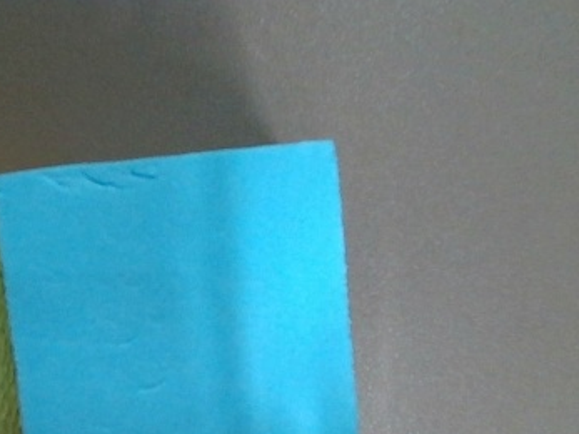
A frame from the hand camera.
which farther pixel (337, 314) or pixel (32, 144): Pixel (32, 144).
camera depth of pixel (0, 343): 118 millimetres.
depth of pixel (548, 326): 186 millimetres.
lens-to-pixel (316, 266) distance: 116 millimetres.
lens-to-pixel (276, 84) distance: 175 millimetres.
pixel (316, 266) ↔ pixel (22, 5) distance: 110 millimetres.
